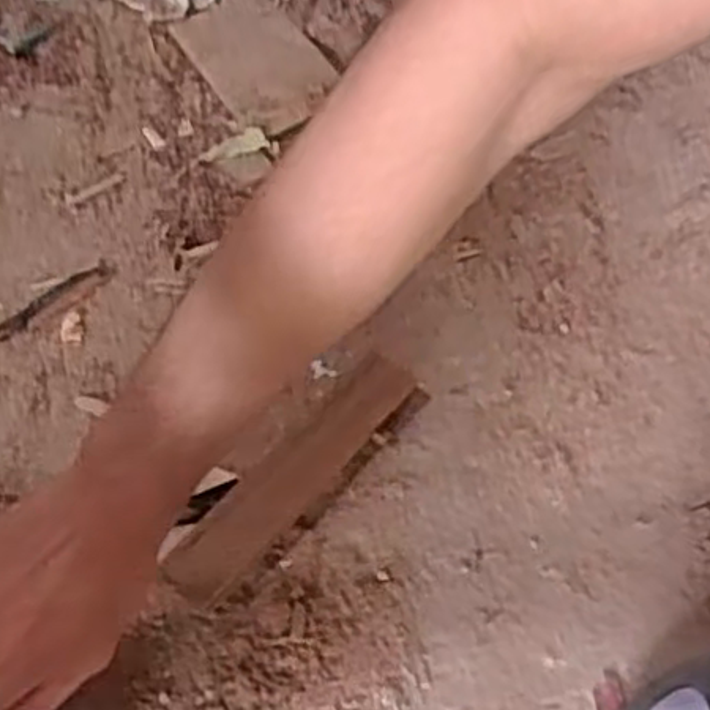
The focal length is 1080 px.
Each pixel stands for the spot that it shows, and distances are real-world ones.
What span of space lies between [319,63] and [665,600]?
0.450 m

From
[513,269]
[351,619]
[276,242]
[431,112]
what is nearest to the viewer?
[431,112]

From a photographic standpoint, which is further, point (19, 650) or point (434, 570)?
point (434, 570)

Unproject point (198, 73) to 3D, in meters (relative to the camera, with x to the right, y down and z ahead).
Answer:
(-0.119, -0.212, 0.808)

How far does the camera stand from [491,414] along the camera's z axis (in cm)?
65.4

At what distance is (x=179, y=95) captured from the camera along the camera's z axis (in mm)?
804

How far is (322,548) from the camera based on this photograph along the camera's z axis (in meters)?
0.596

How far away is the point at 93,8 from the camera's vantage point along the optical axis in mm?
868

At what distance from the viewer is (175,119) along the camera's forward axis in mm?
790

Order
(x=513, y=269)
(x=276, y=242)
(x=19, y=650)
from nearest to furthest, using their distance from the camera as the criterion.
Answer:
(x=276, y=242) → (x=19, y=650) → (x=513, y=269)

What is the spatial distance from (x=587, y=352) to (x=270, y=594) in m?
0.252

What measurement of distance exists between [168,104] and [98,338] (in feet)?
0.701

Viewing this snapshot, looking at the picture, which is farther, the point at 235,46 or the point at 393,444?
the point at 235,46

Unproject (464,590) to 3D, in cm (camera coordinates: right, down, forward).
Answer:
(5.9, 12.8, 58.7)

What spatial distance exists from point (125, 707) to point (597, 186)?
45.6 centimetres

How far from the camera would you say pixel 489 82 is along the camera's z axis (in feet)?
1.110

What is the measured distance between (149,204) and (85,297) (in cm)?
8.9

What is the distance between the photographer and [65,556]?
0.445 m

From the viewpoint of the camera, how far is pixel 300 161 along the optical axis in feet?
1.232

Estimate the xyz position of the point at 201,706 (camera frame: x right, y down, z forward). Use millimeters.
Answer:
(-79, 179, 542)

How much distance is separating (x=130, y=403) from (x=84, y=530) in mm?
57

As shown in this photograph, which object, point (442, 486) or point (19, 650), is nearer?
point (19, 650)

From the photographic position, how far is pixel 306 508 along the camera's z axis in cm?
61.1
